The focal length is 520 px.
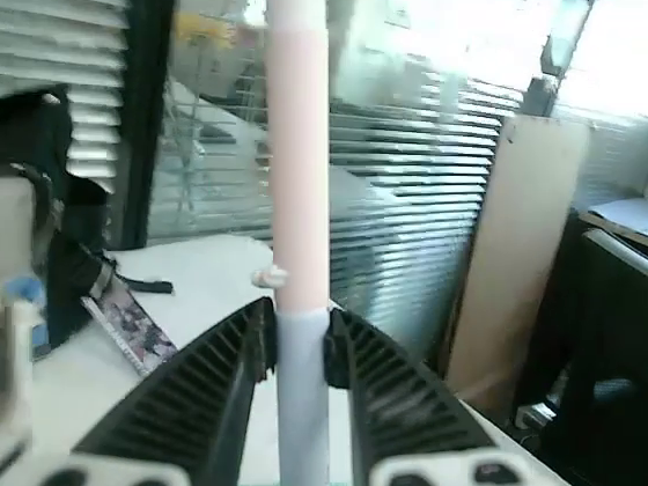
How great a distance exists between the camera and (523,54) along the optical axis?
1004mm

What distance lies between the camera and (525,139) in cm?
103.9

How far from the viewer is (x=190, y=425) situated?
0.286 ft

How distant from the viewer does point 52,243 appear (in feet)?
1.431

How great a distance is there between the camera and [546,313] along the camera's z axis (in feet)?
4.434

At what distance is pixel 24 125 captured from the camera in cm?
40.7

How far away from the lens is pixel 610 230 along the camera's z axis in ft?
4.281

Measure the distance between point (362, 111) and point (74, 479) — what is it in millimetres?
828

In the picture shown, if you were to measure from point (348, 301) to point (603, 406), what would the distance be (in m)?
0.517

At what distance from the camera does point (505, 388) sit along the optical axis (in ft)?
4.410

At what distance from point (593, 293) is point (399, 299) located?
60.1cm

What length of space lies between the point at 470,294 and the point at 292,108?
1.045m

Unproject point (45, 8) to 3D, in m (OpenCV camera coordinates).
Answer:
(-0.287, -0.241, 0.533)

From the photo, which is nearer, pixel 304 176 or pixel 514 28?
pixel 304 176

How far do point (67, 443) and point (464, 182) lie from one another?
2.882 ft

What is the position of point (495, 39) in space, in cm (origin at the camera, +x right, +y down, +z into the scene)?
(31.2, -36.9, 94.5)

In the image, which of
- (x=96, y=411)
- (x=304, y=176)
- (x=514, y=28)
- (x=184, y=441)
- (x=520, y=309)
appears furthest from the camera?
(x=520, y=309)

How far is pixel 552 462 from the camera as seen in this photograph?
2.160 ft

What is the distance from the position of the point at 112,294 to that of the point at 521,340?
3.564 feet

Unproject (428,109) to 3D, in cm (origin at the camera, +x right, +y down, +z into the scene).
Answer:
(18.8, -24.0, 93.2)

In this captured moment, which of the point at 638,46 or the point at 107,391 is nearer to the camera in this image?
the point at 107,391

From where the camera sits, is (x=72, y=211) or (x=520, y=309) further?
(x=520, y=309)

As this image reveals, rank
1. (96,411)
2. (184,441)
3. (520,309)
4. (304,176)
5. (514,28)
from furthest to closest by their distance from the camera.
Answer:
1. (520,309)
2. (514,28)
3. (96,411)
4. (304,176)
5. (184,441)
